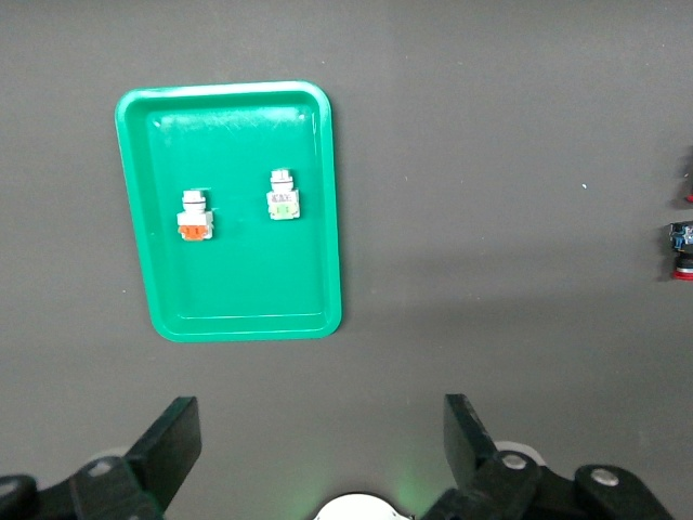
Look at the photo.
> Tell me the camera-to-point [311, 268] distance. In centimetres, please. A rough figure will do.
58
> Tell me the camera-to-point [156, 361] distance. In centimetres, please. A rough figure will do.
63
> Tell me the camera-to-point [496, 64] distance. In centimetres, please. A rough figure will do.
51
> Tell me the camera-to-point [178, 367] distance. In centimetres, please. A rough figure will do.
63
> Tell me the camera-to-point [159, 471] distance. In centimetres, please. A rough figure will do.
12
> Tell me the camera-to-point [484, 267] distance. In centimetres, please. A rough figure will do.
58
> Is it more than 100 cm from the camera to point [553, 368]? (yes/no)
no
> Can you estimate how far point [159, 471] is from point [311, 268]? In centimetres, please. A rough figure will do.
46
